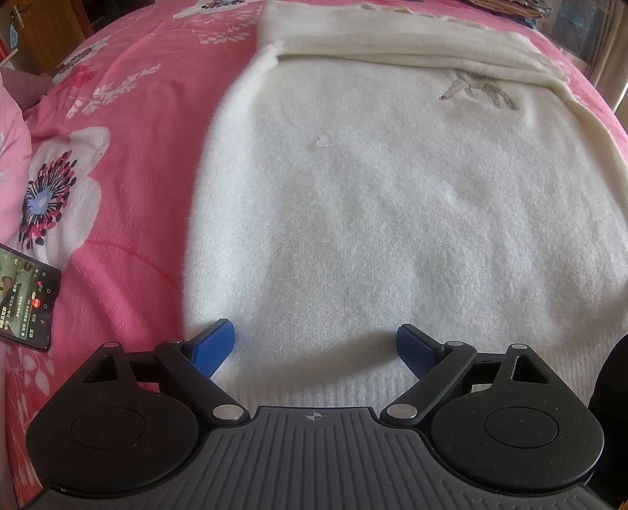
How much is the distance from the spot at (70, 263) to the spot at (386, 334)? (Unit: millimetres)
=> Roughly 234 millimetres in a straight line.
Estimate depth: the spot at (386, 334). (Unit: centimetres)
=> 15.1 centimetres from the camera.
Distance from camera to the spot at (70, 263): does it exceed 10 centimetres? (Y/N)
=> Y
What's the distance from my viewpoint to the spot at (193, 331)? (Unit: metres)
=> 0.140 metres or so.
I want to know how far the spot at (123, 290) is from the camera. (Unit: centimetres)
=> I'd say 16.2 centimetres.
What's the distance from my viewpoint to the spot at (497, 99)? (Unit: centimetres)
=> The depth is 23.0 centimetres.
